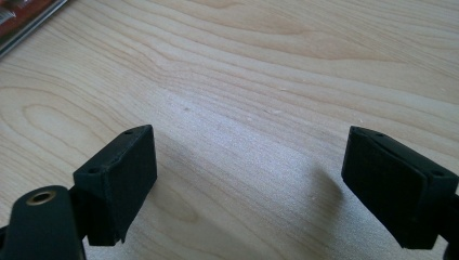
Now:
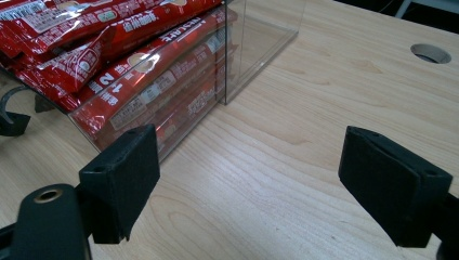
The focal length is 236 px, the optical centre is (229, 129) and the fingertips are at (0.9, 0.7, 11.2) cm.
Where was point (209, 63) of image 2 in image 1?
out of view
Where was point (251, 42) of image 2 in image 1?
out of view
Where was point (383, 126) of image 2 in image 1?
out of view
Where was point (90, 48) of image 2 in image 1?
out of view
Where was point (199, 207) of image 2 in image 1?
[73, 94]
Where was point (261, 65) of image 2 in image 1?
out of view
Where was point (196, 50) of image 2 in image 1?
out of view
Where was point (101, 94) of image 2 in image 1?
out of view
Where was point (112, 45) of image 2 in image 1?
out of view
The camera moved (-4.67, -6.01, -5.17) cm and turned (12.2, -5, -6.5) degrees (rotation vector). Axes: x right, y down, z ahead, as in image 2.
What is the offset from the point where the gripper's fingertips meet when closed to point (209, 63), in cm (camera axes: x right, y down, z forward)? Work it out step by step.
In image 1: out of view, so can't triangulate
Depth ~ 19.8 cm
Right of the camera = (x - centre x) * depth / focal length = (209 - 229) * 19.8 / 236 = -1.7 cm
Down from the camera = (y - centre y) * depth / focal length = (63 - 129) * 19.8 / 236 = -5.5 cm
From the fingertips = (right, down, depth) - fingertips = (-1.7, -5.5, 19.8) - (0.9, 0.7, 11.2) = (-2.6, -6.2, 8.6) cm
Is that point where the fingertips would close? no
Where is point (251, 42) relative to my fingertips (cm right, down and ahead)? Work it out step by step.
In image 1: out of view, so can't triangulate
Depth ~ 23.8 cm
Right of the camera = (x - centre x) * depth / focal length = (251 - 229) * 23.8 / 236 = 2.2 cm
Down from the camera = (y - centre y) * depth / focal length = (42 - 129) * 23.8 / 236 = -8.8 cm
From the fingertips = (right, down, depth) - fingertips = (2.2, -8.8, 23.8) - (0.9, 0.7, 11.2) = (1.3, -9.5, 12.6) cm
Is that point where the fingertips would close? no
